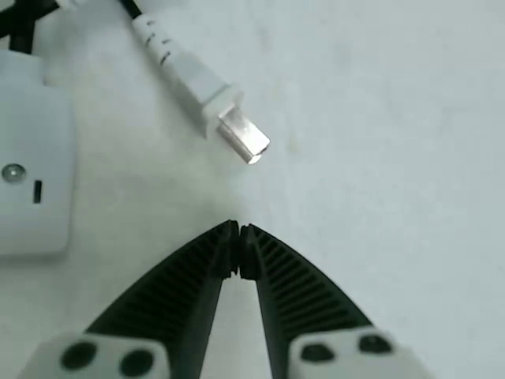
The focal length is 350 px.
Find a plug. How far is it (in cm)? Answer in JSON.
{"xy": [211, 100], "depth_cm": 9.2}
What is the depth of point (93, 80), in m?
0.110
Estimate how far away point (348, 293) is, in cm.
13.3
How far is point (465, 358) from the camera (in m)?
0.143
